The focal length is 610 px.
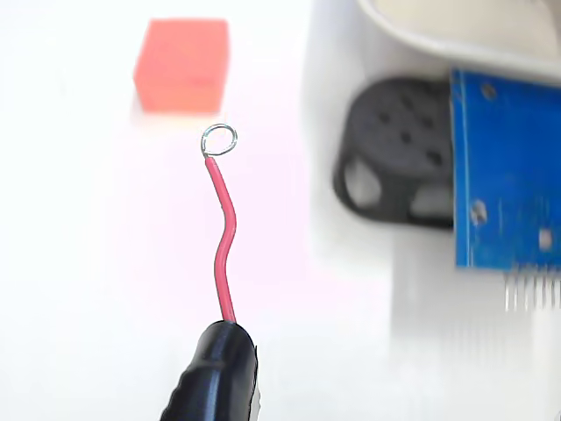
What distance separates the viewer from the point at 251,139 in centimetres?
36.9

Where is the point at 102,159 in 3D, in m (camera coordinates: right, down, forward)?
(-0.121, -0.034, 0.359)

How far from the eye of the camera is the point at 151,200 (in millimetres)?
350

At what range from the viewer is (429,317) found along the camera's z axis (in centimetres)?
32.9

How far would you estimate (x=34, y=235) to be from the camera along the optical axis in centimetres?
33.7

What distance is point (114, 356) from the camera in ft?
1.021

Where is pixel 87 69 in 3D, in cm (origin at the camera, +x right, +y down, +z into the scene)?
(-14.6, -10.0, 38.7)

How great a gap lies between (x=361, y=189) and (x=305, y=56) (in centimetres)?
10.7

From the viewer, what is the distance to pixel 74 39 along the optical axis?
0.398 metres

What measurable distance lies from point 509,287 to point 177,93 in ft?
0.747

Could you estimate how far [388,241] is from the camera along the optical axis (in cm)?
34.6

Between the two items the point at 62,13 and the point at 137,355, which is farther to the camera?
the point at 62,13

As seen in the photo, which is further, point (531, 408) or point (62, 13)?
point (62, 13)

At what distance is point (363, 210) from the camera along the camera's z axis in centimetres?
34.5

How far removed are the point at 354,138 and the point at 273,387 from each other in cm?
13.6

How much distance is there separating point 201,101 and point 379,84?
11.1 centimetres

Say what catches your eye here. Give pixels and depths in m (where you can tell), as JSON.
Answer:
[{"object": "black perforated bracket", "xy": [394, 153], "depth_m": 0.281}, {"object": "orange-red cube", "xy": [182, 66]}, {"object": "thin red wire", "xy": [225, 241]}, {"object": "blue circuit board", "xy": [508, 167]}]
